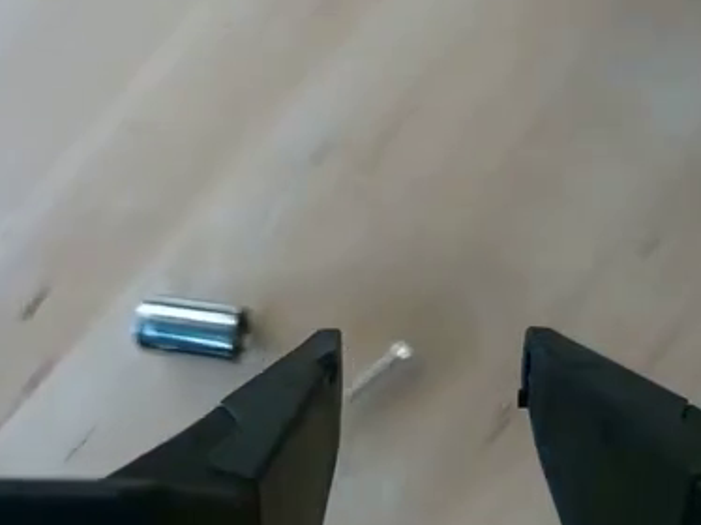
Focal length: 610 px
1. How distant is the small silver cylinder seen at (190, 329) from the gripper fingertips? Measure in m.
Roughly 0.089 m.
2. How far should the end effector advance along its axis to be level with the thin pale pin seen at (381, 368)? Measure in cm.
Around 5.1 cm to go.
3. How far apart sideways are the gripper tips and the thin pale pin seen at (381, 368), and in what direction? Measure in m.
Around 0.012 m left.
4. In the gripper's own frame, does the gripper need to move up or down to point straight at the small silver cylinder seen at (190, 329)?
Go down.
